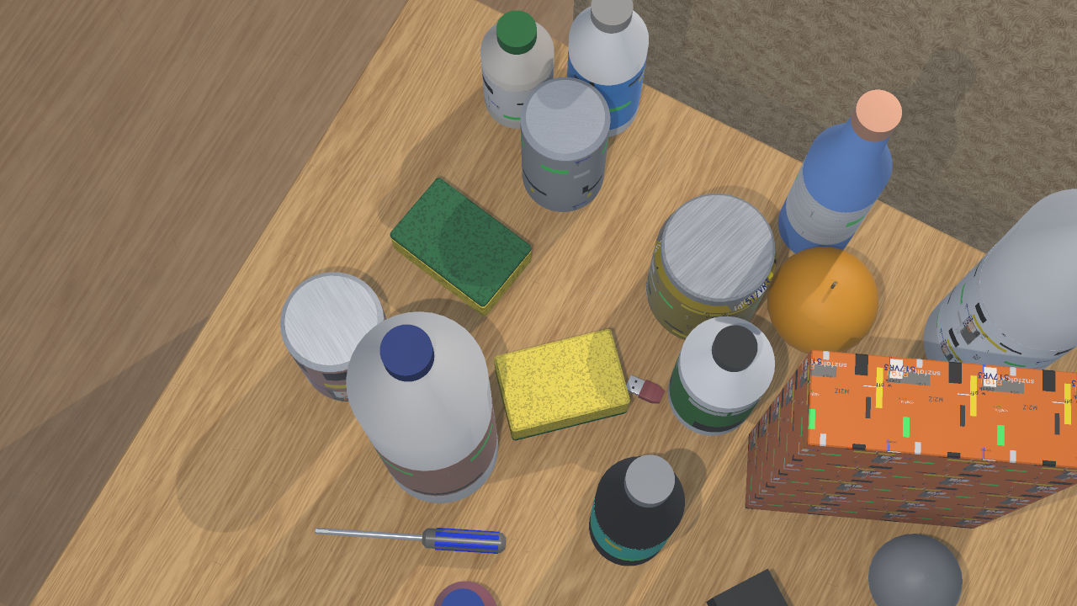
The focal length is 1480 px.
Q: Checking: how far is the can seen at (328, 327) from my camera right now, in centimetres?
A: 105.1
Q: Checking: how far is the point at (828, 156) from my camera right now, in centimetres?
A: 102.9
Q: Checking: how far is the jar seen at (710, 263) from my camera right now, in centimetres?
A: 105.7
